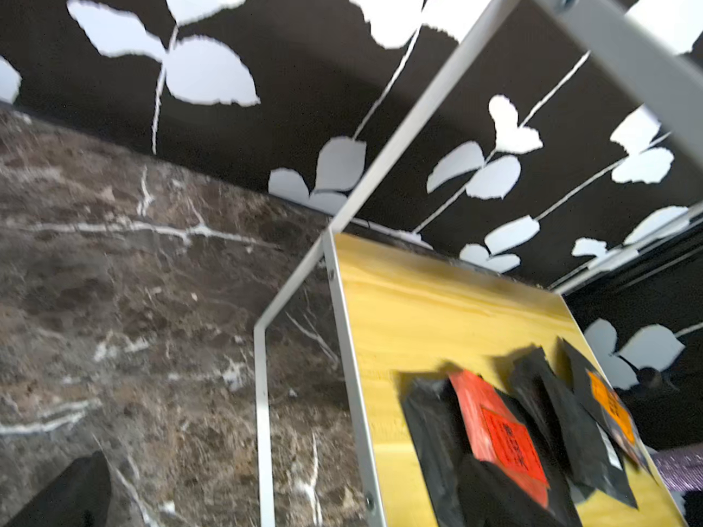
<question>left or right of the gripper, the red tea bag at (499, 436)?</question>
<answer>Right</answer>
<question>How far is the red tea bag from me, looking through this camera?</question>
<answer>0.221 meters</answer>
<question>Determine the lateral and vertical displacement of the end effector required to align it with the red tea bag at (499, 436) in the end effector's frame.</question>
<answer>Right by 0.123 meters, then down by 0.096 meters</answer>
